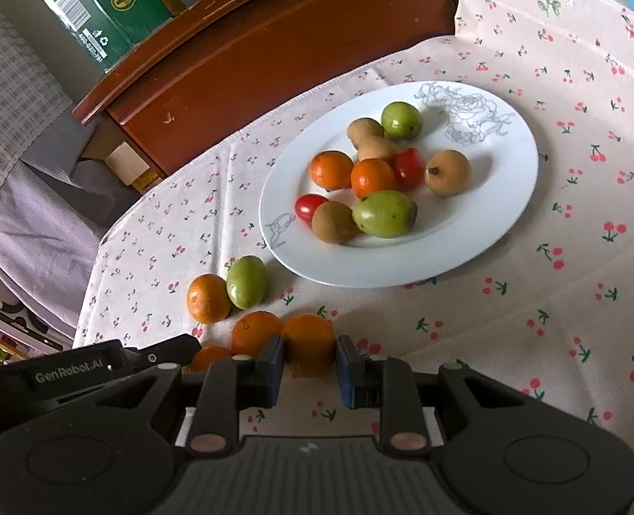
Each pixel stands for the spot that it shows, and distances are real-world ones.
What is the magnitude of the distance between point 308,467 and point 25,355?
3.253 feet

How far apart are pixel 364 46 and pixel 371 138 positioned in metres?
0.193

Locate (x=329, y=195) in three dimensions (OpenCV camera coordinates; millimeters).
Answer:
(9, -45, 246)

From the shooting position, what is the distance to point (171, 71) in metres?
0.320

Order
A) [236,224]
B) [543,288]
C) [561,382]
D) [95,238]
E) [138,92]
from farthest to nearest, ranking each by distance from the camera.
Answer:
[95,238] > [138,92] > [236,224] > [543,288] > [561,382]

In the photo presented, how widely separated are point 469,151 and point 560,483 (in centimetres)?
21.4

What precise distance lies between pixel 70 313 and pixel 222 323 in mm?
564

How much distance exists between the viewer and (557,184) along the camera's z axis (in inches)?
6.57

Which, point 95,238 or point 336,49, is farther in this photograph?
point 95,238

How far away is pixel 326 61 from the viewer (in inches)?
13.53

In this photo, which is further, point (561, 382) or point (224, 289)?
point (224, 289)

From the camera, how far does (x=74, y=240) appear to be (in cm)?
51.7

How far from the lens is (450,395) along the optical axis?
0.074m

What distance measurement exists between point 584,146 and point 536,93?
0.253 ft

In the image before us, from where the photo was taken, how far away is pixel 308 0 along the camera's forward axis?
28.4 centimetres

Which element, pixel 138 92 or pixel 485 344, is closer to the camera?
pixel 485 344

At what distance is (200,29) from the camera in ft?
0.918

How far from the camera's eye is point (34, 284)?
0.512 metres

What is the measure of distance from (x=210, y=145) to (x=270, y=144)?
0.112 m

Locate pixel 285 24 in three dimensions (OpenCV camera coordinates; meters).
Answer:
(-0.032, -0.250, 0.303)

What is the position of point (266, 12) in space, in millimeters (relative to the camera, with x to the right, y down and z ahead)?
(-51, -258, 288)

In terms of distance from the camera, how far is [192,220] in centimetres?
33.4

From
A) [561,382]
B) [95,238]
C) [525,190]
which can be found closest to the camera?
[561,382]
